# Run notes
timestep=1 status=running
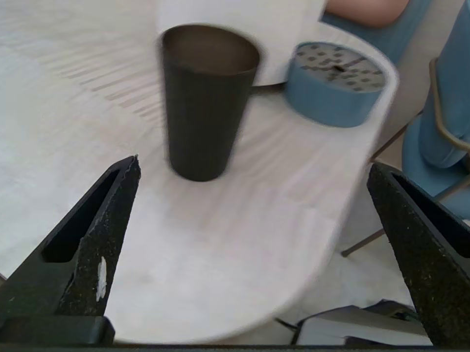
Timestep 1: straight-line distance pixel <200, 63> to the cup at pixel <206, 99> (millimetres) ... 51
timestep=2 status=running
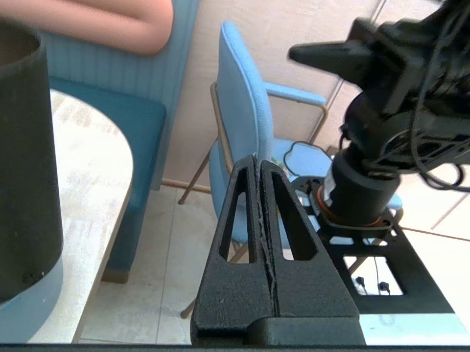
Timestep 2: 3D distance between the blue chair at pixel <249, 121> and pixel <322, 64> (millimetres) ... 331
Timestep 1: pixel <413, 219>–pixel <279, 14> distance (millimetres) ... 310
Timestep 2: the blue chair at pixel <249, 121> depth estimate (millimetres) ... 621
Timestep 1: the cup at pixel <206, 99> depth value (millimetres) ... 226
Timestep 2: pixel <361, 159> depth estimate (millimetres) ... 372
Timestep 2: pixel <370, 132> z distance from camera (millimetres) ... 348
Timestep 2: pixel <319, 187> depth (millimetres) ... 450
